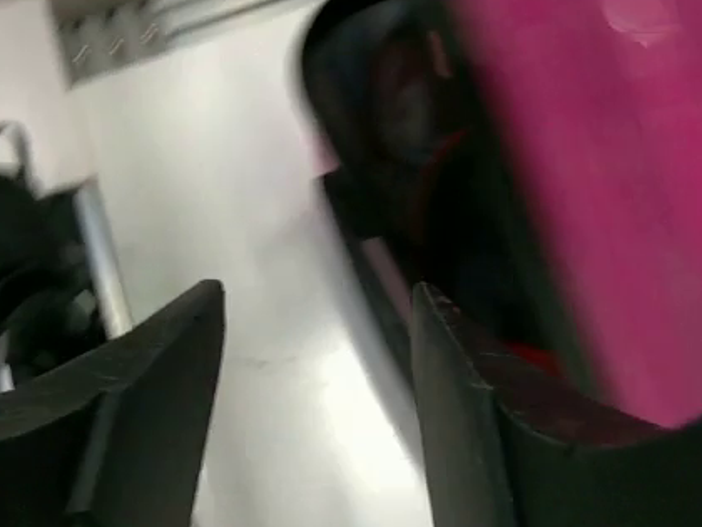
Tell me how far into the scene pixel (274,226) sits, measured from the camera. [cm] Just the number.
46.7

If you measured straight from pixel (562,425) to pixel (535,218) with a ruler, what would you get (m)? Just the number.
0.142

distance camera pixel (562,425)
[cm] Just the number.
7.2

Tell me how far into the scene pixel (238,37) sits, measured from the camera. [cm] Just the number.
52.4

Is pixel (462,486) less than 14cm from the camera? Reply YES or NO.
YES

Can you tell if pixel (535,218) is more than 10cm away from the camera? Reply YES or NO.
YES

